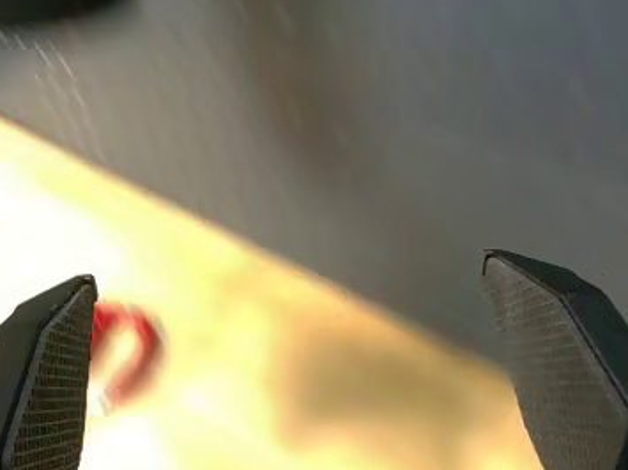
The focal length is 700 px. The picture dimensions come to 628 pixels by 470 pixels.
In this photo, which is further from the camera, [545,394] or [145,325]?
[145,325]

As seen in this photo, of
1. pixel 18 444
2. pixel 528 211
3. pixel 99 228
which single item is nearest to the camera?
pixel 18 444

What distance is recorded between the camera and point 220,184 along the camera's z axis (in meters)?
0.403

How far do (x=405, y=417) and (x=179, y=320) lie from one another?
13.6 centimetres

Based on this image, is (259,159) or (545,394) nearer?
(545,394)

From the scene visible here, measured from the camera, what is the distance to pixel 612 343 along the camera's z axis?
0.095 meters

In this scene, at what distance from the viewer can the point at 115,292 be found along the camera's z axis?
1.336ft

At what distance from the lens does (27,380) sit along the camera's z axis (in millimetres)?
91

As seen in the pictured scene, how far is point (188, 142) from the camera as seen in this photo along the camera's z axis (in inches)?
15.56

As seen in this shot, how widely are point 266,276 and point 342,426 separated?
4.16 inches

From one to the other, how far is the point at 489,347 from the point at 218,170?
173mm

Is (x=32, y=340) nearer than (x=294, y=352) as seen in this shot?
Yes

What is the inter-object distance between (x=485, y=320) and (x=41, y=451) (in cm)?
28.5

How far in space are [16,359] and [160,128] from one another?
0.326 m

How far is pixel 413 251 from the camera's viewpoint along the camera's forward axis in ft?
1.139

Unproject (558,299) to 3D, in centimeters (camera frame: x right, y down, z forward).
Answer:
(3.6, 0.9, 10.5)

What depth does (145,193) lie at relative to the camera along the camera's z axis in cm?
46.6

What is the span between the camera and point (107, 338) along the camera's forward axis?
1.268 ft

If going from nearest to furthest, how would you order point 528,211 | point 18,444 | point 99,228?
point 18,444
point 528,211
point 99,228

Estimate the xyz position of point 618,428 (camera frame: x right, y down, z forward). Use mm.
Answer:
(36, 23, 85)

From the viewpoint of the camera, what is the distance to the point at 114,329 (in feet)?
1.279

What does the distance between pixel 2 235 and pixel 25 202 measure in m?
0.032

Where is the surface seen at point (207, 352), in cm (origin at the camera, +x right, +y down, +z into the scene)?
(-5.8, 6.4, 37.6)
